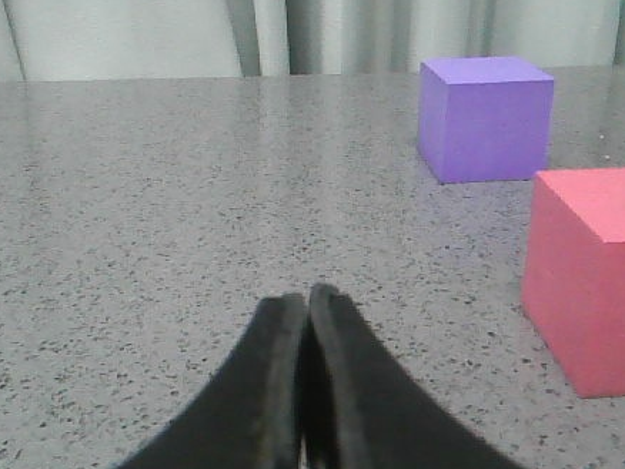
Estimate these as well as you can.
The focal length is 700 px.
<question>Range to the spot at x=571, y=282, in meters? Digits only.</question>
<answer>0.24</answer>
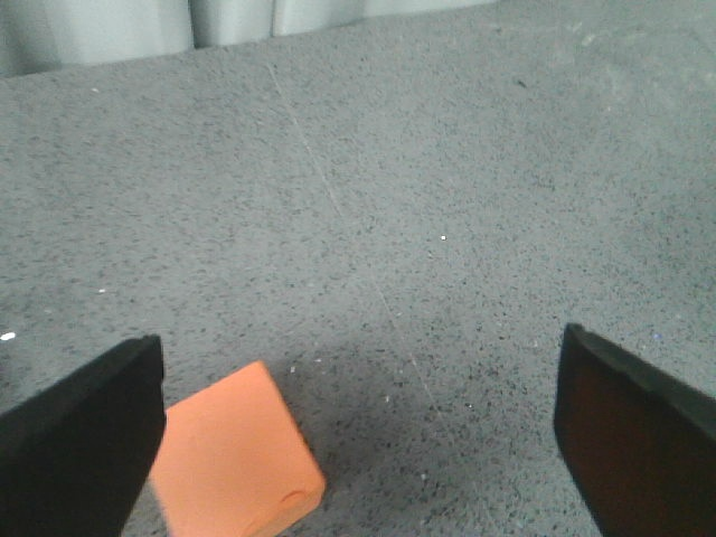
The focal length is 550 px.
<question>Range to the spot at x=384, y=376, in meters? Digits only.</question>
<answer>0.32</answer>
